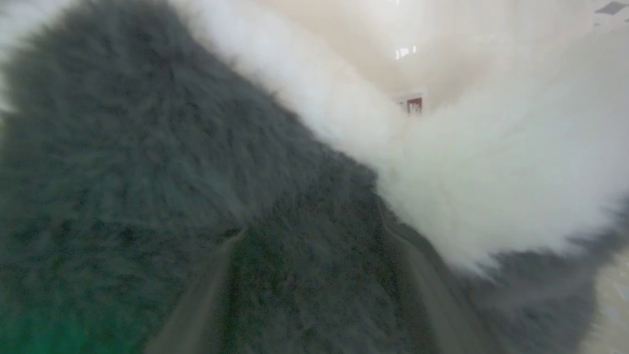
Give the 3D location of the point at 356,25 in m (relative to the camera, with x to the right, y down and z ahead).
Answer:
(0.018, -0.068, 0.118)

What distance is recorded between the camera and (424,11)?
0.377 feet

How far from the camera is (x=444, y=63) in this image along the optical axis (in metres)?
0.12

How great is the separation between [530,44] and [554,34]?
0.01 metres

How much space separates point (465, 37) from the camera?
119 millimetres

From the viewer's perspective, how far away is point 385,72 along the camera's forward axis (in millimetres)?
125

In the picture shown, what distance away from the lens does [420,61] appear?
12.3cm

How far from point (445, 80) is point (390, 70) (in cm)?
2.7

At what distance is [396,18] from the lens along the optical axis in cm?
11.6

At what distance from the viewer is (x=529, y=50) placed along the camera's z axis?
0.12 meters

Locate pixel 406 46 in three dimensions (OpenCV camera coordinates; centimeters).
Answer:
(4.2, -6.0, 12.1)

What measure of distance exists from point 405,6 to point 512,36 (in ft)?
0.17

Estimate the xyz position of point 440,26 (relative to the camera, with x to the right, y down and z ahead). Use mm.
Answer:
(57, -68, 118)

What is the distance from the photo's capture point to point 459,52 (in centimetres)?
12.1

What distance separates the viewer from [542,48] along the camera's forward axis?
11.6 cm
